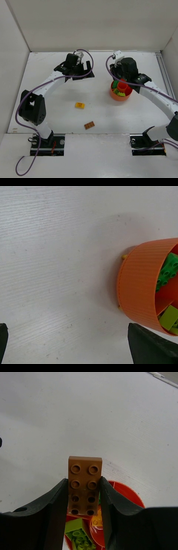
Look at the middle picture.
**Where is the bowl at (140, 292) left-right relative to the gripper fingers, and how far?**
Looks like 10.0 cm to the right.

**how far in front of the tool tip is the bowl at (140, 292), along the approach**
Roughly 11.3 cm ahead of the tips.

